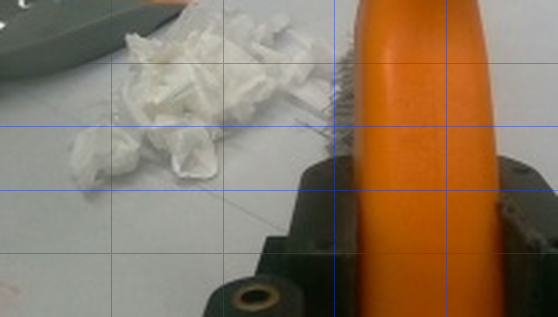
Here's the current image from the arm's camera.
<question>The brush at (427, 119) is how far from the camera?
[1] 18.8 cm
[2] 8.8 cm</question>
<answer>2</answer>
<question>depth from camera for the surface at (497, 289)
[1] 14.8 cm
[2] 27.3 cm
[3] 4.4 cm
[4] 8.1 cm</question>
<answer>4</answer>
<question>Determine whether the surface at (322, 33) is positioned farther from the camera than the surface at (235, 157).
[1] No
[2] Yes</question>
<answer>2</answer>
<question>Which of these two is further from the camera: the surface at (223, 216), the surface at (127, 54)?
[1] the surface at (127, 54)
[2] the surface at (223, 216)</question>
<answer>1</answer>
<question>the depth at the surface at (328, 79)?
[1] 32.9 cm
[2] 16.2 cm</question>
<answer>1</answer>
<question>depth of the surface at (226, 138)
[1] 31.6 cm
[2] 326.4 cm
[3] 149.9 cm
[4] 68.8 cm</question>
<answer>1</answer>
